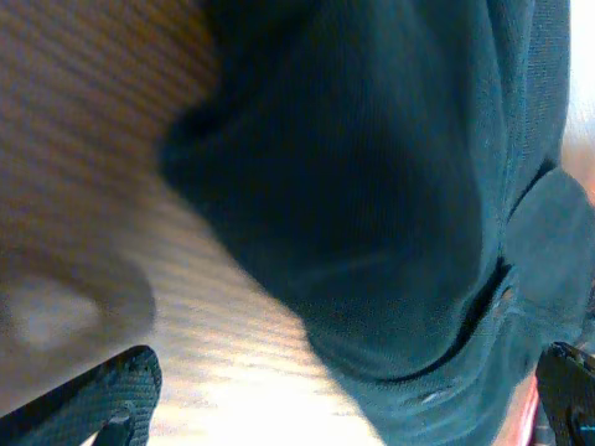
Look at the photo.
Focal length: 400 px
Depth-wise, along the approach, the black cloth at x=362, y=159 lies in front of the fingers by 1.6 cm.
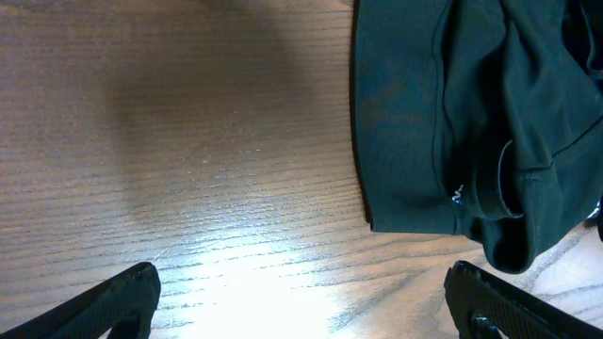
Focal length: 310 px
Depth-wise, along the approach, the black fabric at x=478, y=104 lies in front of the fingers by 13.4 cm.
